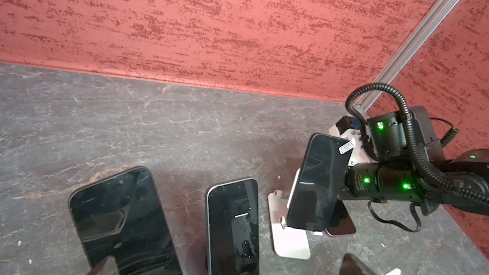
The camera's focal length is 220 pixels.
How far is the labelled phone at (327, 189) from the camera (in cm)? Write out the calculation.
Real span ~ 14.7 cm
Opposite edges: (319, 231), (337, 137)
Span in pixels = sqrt((337 - 319)**2 + (231 - 137)**2) = 96 px
Distance = focal length * real span / span in pixels = 220 * 14.7 / 96 = 33.7 cm
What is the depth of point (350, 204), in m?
0.489
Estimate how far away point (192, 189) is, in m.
0.405
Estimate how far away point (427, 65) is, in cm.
66.9
